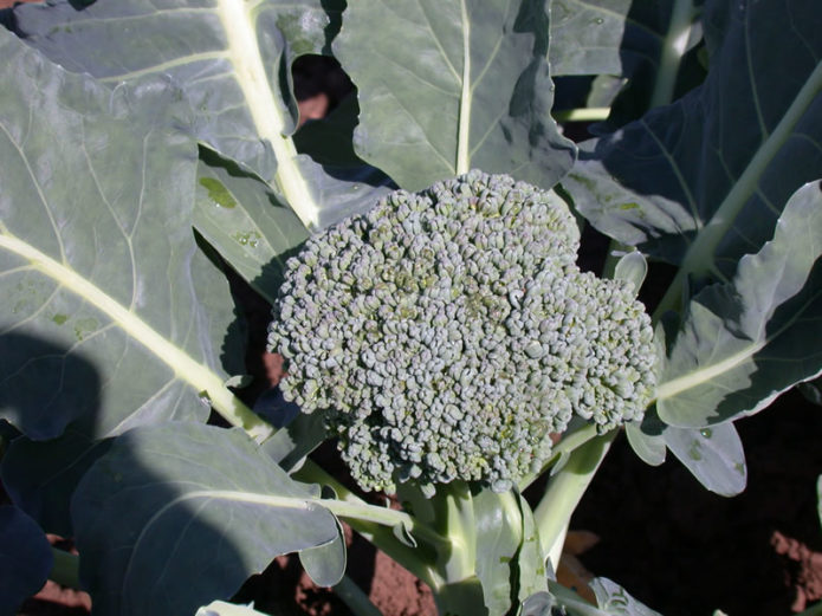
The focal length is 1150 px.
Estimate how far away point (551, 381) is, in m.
0.412
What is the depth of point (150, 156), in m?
0.440
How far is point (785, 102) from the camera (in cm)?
44.8
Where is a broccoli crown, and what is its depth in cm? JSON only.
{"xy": [457, 335], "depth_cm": 41.1}
